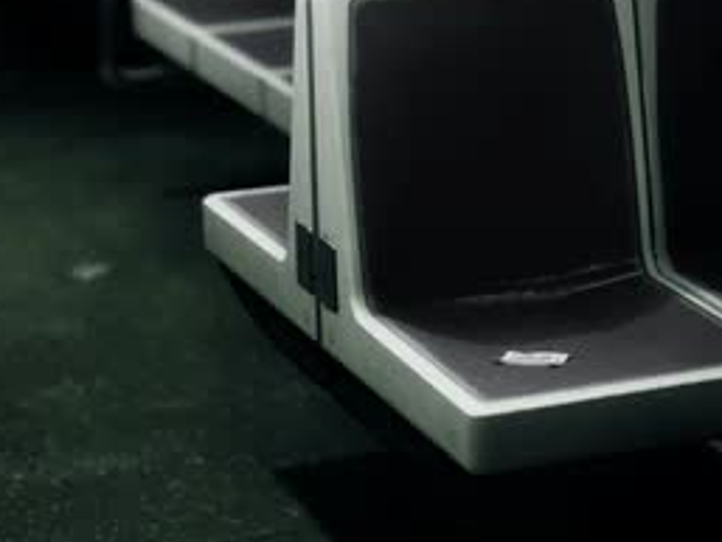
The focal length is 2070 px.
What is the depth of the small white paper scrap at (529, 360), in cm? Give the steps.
Edges: (497, 358), (569, 359)
Physical span ≈ 11.3 cm
Apparent span = sqrt((569 - 497)^2 + (359 - 358)^2) = 72 px
Distance from the camera = focal length * physical span / apparent span = 2070 * 11.3 / 72 = 324.9 cm
